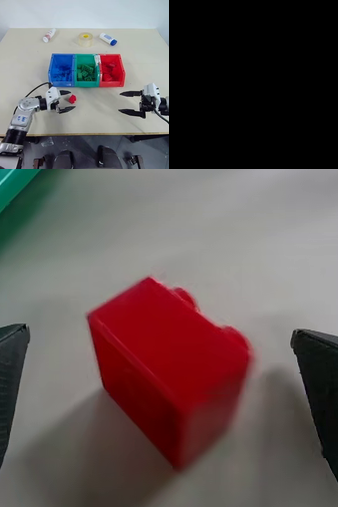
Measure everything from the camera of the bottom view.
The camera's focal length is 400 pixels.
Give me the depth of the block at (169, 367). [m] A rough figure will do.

About 0.08 m.

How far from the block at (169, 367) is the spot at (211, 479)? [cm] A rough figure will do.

Somewhere around 3 cm.

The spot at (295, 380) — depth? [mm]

Looks like 111 mm.

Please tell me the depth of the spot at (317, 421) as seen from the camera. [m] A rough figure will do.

0.10 m, roughly.

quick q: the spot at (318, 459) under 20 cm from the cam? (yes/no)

Yes

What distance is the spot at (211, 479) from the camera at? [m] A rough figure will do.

That's 0.10 m.

